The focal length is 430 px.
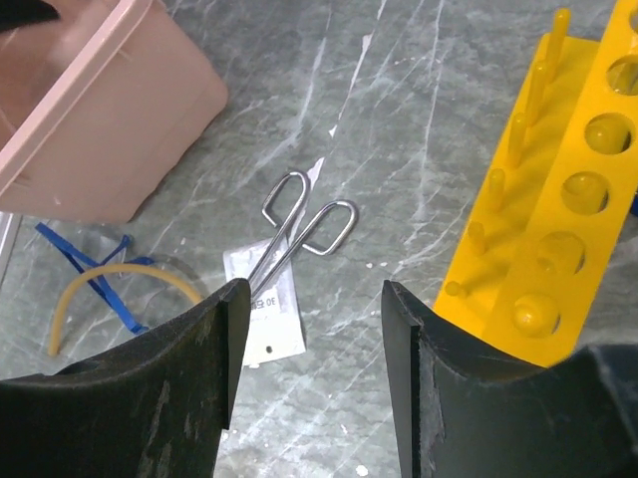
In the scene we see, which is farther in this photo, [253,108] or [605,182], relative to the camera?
[253,108]

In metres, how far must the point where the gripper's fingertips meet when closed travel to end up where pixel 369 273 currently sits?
0.181

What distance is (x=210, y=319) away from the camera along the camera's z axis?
0.357 feet

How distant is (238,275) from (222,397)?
0.821ft

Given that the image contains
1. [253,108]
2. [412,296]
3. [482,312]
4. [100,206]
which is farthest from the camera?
[253,108]

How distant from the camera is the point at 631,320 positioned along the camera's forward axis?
0.262 m

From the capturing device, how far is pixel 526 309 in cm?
20.4

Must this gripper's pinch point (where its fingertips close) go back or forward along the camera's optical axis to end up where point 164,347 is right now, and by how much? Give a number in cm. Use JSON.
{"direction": "back", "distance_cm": 6.1}

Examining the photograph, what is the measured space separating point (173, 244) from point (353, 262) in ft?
0.557

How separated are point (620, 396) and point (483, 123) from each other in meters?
0.317

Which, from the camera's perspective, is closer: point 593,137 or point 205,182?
point 593,137

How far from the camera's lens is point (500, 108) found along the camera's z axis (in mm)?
315

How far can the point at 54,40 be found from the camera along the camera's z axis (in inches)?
19.07

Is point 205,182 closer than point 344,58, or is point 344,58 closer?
point 344,58

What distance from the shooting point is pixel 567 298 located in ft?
0.646

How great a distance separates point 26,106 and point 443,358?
559mm

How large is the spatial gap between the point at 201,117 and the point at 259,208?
0.098 metres

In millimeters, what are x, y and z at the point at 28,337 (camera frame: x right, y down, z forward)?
(-290, 98, 437)

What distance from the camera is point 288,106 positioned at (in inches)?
14.93

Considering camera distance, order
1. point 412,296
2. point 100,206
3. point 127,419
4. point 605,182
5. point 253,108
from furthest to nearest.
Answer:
point 253,108
point 100,206
point 605,182
point 412,296
point 127,419

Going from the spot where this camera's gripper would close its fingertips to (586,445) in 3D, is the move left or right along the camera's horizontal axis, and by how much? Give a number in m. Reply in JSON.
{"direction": "right", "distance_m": 0.024}

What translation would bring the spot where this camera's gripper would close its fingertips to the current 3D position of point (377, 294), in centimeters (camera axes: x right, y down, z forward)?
(4.5, 2.3, 17.2)

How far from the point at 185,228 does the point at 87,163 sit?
99 mm

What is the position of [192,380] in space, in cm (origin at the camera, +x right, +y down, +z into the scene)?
(-2.7, 3.0, 9.2)

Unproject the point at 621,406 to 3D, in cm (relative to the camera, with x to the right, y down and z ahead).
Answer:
(2.3, 1.3, 3.1)

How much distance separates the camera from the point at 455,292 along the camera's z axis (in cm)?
28.8

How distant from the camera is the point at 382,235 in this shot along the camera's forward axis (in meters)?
0.328
